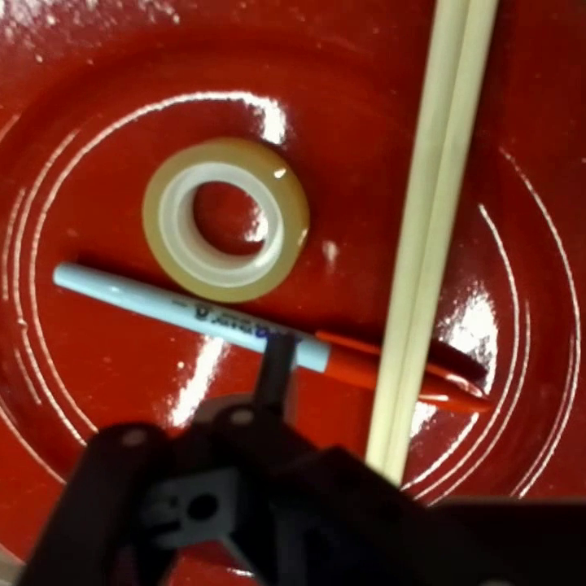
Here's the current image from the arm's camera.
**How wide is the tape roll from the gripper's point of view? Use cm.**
Around 4.6cm, I'd say.

